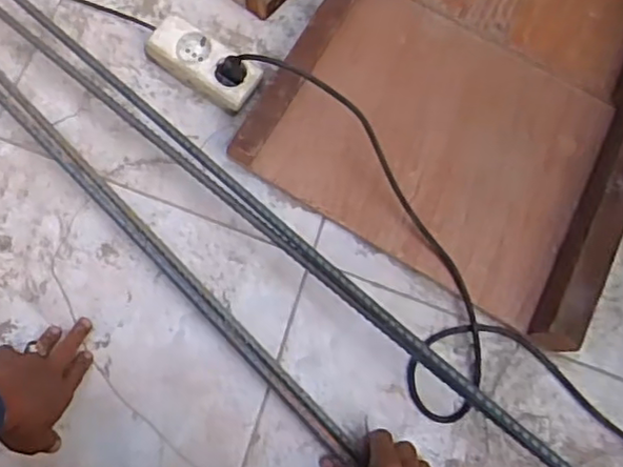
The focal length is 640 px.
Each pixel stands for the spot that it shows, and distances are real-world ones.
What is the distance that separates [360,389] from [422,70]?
381 mm

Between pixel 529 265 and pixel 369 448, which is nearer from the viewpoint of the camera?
pixel 369 448

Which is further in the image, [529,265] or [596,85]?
[596,85]

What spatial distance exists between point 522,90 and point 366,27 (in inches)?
7.98

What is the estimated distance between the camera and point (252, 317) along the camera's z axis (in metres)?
0.711

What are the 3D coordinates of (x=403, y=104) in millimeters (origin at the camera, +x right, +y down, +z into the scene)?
(105, -156, 788)

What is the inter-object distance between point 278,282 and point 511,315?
25.2cm

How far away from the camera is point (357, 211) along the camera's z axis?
0.742 meters

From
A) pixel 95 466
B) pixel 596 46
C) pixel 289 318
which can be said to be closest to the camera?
pixel 95 466

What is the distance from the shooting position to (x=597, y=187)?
793mm

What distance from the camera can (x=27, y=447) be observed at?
1.764ft

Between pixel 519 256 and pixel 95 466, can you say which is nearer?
pixel 95 466

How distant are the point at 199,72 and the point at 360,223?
0.251 meters

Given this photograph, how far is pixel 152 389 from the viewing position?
0.675m

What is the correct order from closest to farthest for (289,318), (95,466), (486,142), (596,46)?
(95,466), (289,318), (486,142), (596,46)

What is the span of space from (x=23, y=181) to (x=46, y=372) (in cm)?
23.3

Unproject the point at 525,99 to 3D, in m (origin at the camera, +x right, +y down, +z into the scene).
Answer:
(0.254, -0.168, 0.834)

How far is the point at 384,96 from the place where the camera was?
78.4cm

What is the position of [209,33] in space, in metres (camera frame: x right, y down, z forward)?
(-0.128, -0.254, 0.784)

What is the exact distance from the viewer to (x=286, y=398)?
68.0 cm

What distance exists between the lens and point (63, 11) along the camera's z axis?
2.450ft

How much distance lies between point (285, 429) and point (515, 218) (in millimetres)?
346

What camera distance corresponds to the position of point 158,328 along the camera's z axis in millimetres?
688
